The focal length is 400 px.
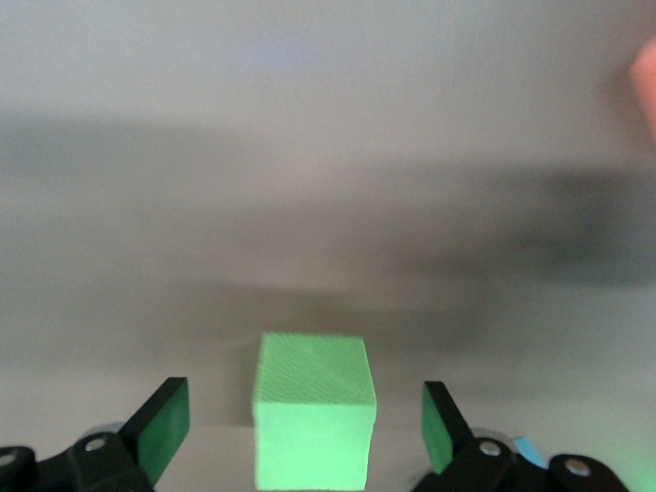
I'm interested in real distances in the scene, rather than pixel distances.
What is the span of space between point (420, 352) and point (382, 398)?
0.045 metres

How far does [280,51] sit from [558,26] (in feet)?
0.433

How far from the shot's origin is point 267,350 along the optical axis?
200 mm

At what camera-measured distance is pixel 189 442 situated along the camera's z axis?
0.283 meters

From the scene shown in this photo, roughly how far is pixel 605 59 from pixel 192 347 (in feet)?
0.910

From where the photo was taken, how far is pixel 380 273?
236mm

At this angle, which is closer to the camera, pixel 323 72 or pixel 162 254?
pixel 323 72

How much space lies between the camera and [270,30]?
7.10 inches

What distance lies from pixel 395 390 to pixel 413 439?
52mm

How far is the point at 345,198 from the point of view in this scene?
0.215 metres

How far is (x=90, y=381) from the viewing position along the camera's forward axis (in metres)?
0.256

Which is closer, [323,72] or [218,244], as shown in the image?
[323,72]

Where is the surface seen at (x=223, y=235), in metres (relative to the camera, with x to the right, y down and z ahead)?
(-0.059, -0.008, 0.220)

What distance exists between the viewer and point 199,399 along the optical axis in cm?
26.7

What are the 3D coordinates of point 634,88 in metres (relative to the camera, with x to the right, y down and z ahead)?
(0.155, -0.082, 0.201)

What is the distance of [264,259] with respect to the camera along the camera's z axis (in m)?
0.227

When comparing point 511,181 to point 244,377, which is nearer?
point 511,181

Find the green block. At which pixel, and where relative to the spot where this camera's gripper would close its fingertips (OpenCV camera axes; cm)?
(314,422), offset (0.3, 1.2, 0.7)
